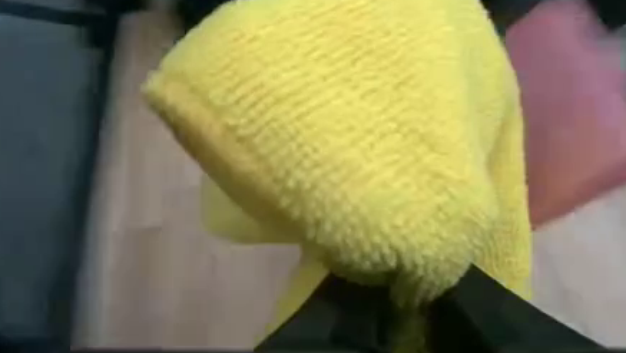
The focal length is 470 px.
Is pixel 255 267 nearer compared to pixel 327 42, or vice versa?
pixel 327 42

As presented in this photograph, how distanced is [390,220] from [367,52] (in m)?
0.031

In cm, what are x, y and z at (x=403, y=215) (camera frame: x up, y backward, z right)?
(-0.6, -7.5, 1.5)

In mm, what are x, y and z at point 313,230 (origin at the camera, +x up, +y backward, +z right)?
(-9, -76, 0)

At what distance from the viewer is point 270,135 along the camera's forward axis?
0.078 meters

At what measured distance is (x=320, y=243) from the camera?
0.250 ft

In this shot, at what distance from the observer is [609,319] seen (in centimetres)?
38.3

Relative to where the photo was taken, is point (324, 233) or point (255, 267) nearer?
point (324, 233)

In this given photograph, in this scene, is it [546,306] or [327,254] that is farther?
[546,306]

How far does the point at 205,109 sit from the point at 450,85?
0.045m

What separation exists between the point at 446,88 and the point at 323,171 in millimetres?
29

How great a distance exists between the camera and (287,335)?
0.204 ft

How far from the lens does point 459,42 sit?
0.089m

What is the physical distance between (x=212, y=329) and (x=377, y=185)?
25.0 centimetres

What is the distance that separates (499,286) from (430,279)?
1.1cm

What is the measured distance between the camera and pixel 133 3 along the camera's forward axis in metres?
0.469

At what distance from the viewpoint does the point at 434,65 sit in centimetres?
8.6

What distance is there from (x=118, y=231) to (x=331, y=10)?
0.913 ft

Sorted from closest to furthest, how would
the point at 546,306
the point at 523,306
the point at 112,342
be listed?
the point at 523,306
the point at 112,342
the point at 546,306

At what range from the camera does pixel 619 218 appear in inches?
18.45

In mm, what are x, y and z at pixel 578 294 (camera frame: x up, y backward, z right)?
(-104, -390, 233)

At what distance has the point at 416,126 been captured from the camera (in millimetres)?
82

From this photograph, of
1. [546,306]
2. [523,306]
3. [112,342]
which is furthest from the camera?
[546,306]
